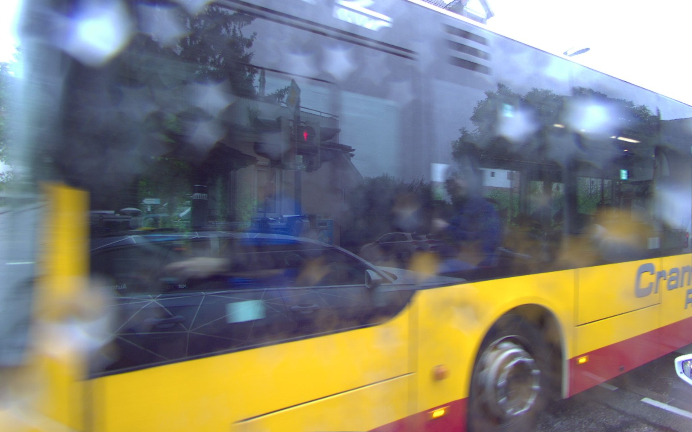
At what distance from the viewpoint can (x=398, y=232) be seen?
214cm

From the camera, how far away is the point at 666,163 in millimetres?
8011

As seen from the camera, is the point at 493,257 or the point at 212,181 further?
the point at 493,257

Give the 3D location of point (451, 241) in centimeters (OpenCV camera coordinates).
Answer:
(59, 13, 205)

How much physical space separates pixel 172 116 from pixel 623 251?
342 cm

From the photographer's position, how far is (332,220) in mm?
1983

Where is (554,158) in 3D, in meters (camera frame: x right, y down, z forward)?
(3.43, -0.96, 5.92)

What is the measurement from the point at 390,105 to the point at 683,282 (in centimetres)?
376

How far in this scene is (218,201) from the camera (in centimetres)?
136

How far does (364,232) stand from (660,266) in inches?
123

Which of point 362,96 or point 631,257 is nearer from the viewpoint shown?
point 362,96

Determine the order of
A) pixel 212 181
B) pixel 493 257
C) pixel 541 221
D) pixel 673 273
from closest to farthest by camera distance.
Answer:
pixel 212 181 < pixel 493 257 < pixel 673 273 < pixel 541 221

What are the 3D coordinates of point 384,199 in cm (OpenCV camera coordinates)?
(20, -10, 200)

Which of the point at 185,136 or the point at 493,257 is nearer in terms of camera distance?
the point at 185,136

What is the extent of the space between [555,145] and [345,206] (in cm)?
510

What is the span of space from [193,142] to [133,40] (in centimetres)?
48

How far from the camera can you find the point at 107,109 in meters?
1.93

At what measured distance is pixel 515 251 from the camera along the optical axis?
2342 millimetres

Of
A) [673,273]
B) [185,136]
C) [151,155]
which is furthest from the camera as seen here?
[673,273]

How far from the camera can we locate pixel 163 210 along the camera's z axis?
3.50 ft

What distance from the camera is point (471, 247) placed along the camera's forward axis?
234 cm

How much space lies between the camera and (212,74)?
1111 millimetres

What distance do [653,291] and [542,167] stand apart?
3.24 meters
